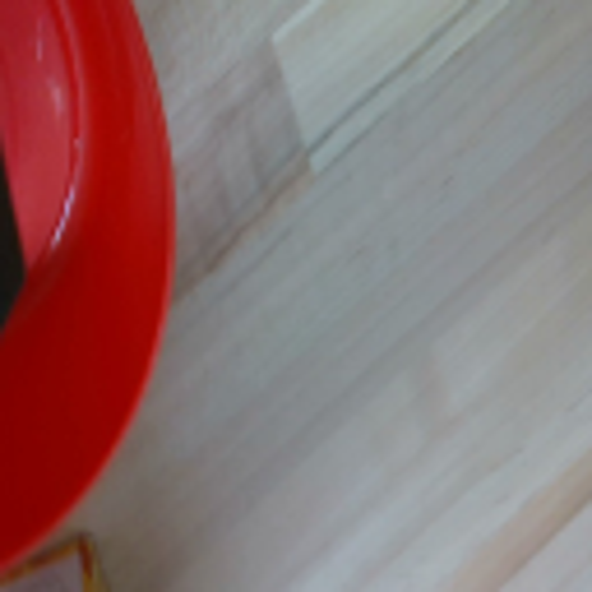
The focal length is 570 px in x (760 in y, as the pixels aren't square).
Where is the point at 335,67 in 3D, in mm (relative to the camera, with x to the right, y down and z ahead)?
(11, -47, 157)

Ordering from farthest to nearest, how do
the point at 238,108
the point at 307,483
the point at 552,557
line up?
the point at 552,557 > the point at 307,483 > the point at 238,108

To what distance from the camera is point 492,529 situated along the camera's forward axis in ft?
0.880

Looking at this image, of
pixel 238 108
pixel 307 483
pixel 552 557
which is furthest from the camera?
pixel 552 557

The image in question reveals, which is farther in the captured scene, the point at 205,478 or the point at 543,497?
the point at 543,497

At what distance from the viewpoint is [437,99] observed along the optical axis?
6.73 inches

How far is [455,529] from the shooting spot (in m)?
0.257

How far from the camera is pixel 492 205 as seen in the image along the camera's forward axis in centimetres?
19.4

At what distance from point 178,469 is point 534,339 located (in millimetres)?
142

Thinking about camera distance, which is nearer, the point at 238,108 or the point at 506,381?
the point at 238,108

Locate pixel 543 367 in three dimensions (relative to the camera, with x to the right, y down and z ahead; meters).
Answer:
(0.101, 0.022, 0.236)

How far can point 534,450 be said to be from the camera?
0.256 m

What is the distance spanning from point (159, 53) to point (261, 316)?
0.218 ft

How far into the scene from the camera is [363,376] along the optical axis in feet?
0.663

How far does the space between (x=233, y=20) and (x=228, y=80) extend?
0.44 inches

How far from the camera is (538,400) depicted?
24.3 cm

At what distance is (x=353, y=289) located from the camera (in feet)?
0.614

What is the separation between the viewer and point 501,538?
10.79 inches

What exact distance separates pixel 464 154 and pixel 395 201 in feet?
0.082

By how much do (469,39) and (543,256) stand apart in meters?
0.075

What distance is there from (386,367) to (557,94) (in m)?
0.087

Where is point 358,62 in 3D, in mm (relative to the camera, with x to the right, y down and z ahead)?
(17, -48, 158)

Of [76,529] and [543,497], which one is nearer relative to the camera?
[76,529]
